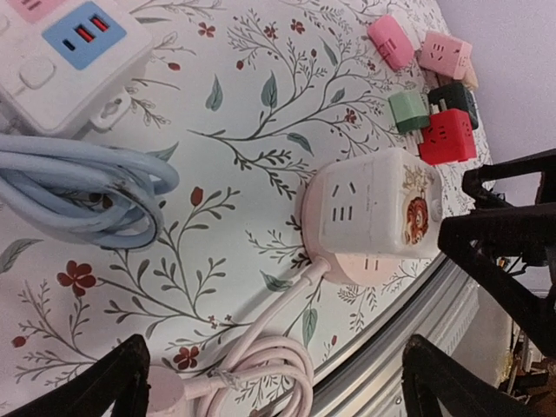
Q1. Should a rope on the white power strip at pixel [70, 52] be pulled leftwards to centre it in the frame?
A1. No

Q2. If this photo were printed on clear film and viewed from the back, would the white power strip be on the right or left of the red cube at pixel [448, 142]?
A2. Right

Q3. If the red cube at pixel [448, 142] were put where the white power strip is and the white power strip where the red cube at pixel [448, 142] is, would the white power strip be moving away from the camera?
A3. Yes

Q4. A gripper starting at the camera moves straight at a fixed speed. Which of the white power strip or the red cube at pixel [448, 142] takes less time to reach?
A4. The white power strip

